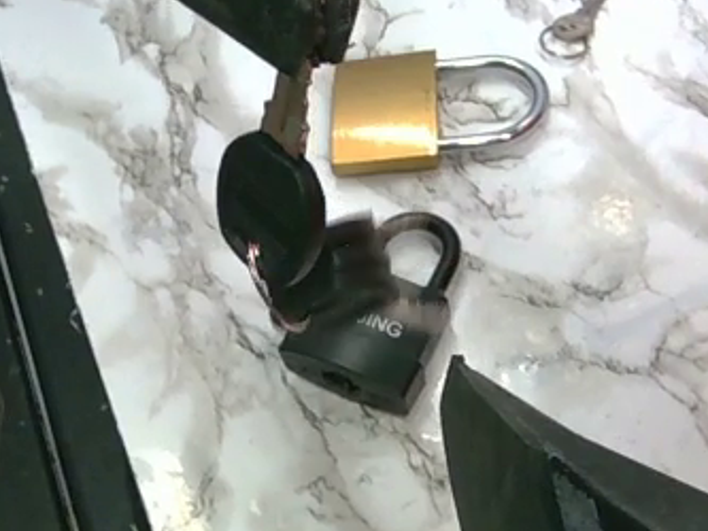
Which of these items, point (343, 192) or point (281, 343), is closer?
point (281, 343)

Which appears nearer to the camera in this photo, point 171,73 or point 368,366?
point 368,366

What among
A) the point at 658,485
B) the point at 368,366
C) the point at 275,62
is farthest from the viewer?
the point at 368,366

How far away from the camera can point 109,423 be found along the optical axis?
0.363 metres

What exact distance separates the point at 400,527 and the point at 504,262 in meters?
0.121

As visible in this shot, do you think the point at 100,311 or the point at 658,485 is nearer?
the point at 658,485

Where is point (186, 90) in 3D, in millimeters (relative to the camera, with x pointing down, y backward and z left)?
(-98, -460, 94)

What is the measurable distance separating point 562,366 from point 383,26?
0.703 feet

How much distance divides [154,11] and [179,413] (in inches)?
10.48

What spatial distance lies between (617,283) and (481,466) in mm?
240

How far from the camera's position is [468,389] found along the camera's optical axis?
0.137 meters

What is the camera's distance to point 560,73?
41.4 cm

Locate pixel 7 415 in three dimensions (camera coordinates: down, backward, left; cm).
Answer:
(7.0, -37.3, 16.2)

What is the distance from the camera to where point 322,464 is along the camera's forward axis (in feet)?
1.092

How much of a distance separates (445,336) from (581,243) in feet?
0.229

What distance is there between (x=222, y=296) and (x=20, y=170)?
162 millimetres

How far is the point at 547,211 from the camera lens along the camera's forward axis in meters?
0.375

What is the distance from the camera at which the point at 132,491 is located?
1.128ft

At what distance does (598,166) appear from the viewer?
0.382 meters

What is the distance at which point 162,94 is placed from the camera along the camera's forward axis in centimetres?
46.2

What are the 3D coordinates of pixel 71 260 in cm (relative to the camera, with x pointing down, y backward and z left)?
(-0.3, -41.2, 14.4)

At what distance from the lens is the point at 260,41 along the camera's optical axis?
0.135 metres

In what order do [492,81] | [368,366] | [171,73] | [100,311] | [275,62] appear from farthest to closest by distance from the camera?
1. [171,73]
2. [492,81]
3. [100,311]
4. [368,366]
5. [275,62]
